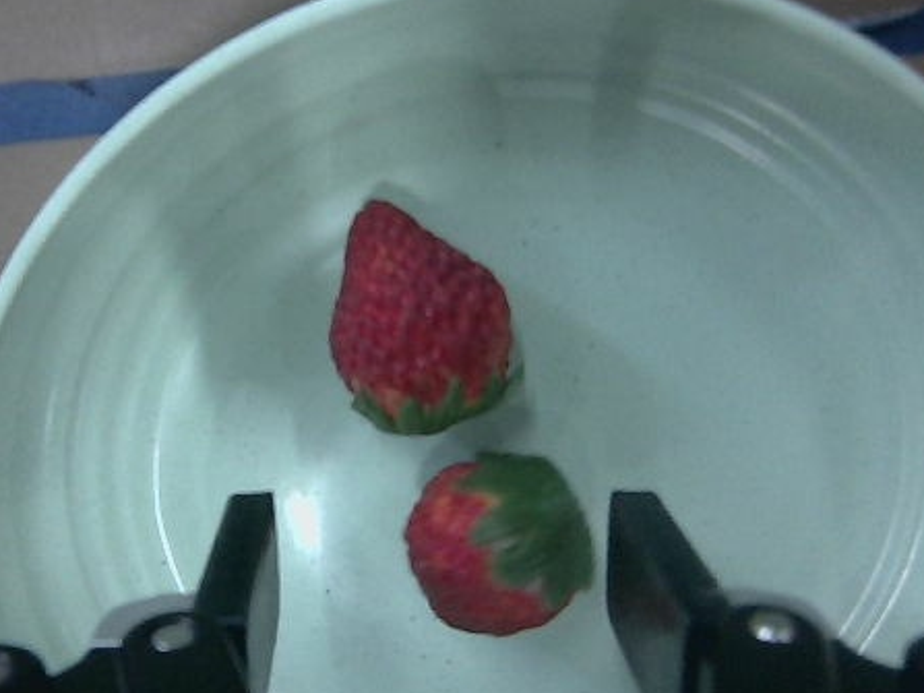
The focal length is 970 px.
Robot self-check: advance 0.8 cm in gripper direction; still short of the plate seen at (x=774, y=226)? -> yes
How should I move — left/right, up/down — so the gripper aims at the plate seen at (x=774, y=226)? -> right: 5.6 cm, up: 5.0 cm
